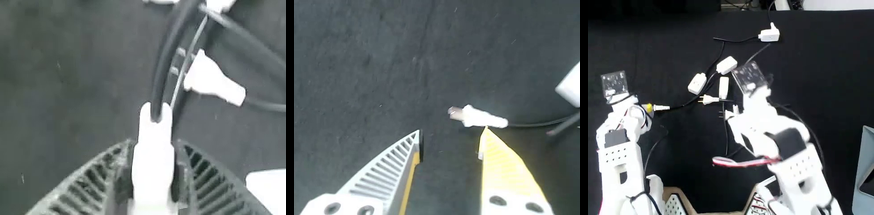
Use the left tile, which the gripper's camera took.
How far does the camera sit from the white two-prong plug at (153, 190)?
approximately 12.2 centimeters

Which lies at the greater depth: pixel (132, 188) or pixel (256, 15)?
pixel (256, 15)

Given 10 centimeters, is pixel (275, 166) nearer the camera than that?
no

For this image, determine the depth of pixel (46, 204).
approximately 10.0 centimeters

i need the depth for pixel (104, 75)
approximately 26.2 centimeters

What depth does the camera see pixel (179, 99) at?
approximately 25.4 centimeters

If I drew a straight line from pixel (46, 204) to the white two-prong plug at (153, 190), how long would it be?
approximately 3.5 centimeters

